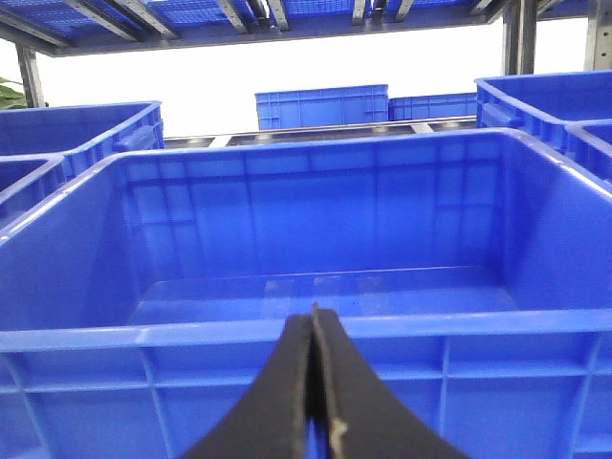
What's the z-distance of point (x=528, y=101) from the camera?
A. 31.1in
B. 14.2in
A
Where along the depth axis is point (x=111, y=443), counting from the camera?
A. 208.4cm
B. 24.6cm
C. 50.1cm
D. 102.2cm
B
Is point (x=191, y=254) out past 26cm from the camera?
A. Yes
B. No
A
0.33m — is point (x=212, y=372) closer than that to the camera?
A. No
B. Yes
B
